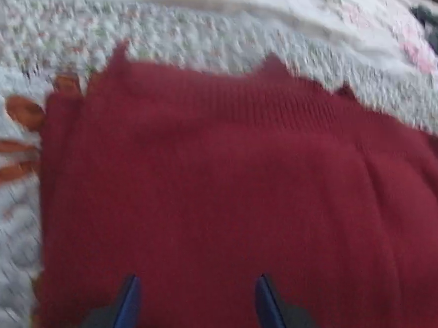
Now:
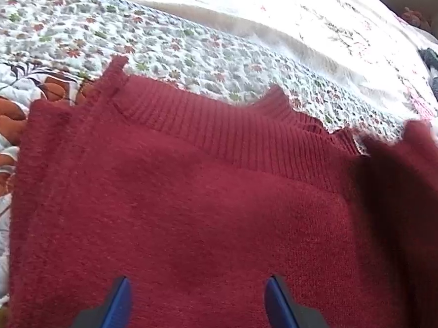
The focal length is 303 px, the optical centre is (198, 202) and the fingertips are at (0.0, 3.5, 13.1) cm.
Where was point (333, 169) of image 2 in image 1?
[338, 120]
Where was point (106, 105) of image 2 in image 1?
[114, 89]
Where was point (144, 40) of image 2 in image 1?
[141, 32]
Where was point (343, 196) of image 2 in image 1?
[351, 143]
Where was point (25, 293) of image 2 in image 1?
[54, 263]
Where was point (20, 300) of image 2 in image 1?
[50, 271]
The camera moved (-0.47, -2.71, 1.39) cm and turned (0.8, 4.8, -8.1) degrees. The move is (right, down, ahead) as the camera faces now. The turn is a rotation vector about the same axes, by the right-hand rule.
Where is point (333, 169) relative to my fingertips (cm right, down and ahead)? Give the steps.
In image 1: (338, 120)
Lens distortion: too large to triangulate
Estimated depth: about 26.8 cm
Right of the camera: about 12.9 cm
Down from the camera: about -3.2 cm
From the fingertips = (right, down, depth) - fingertips = (12.9, -3.2, 26.8) - (0.0, 3.5, 13.1) = (12.9, -6.7, 13.7) cm
If I closed now, would that point be between the fingertips? no
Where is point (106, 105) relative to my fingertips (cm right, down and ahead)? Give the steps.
In image 1: (114, 89)
Lens distortion: too large to triangulate
Estimated depth: about 19.4 cm
Right of the camera: about -6.3 cm
Down from the camera: about -6.7 cm
From the fingertips = (right, down, depth) - fingertips = (-6.3, -6.7, 19.4) - (0.0, 3.5, 13.1) = (-6.3, -10.2, 6.3) cm
If I closed now, would that point be between the fingertips? no
